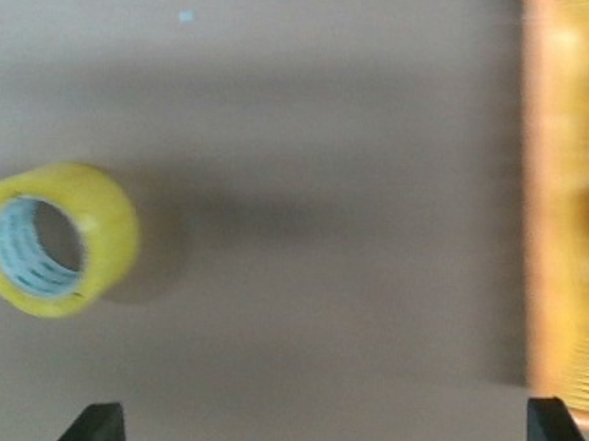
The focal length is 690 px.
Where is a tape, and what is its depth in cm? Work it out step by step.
Location: (20, 269)
Endpoints: (33, 171), (79, 308)
Size in the image = √((79 − 33)² + (308 − 171)²) = 145 px
Real size ≈ 10.7 cm
Depth = focal length × real size ÷ size in the image = 690 × 10.7 ÷ 145 = 50.9 cm
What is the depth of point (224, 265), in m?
0.526
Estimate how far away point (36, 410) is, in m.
0.593
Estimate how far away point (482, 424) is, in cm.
51.0
